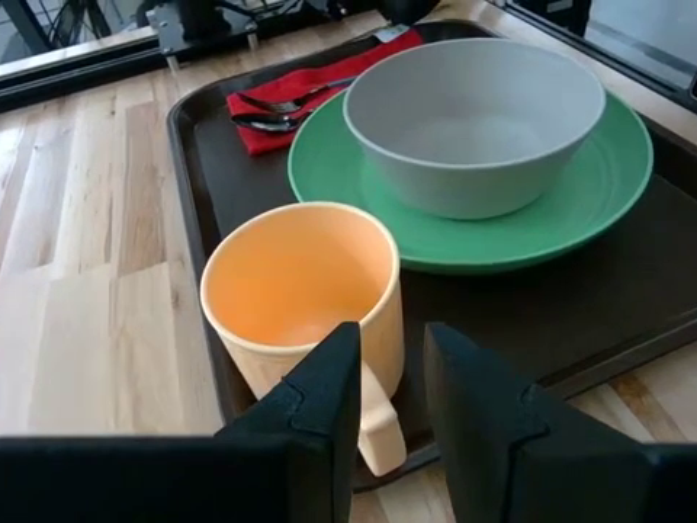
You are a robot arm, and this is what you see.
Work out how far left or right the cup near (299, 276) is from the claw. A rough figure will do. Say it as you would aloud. four centimetres left
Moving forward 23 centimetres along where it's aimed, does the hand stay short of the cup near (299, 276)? nope
